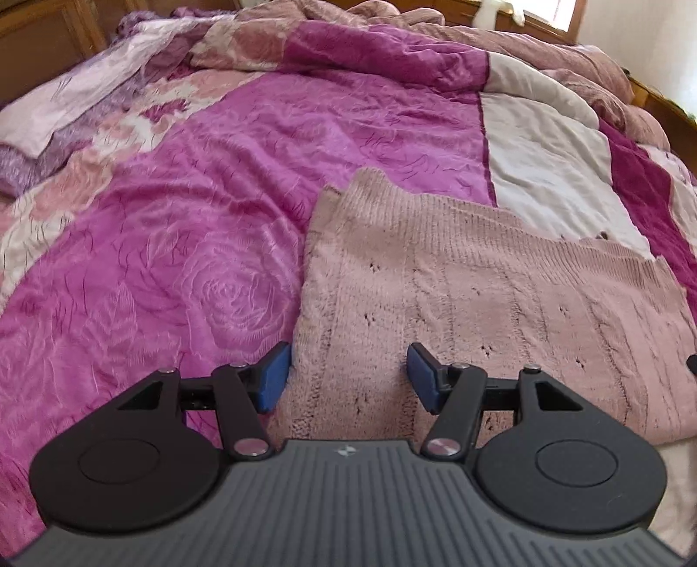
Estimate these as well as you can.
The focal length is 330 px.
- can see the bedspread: yes
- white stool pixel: not in the image
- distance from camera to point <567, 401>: 0.070 m
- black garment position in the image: no black garment in view
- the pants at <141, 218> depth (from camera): pants not found
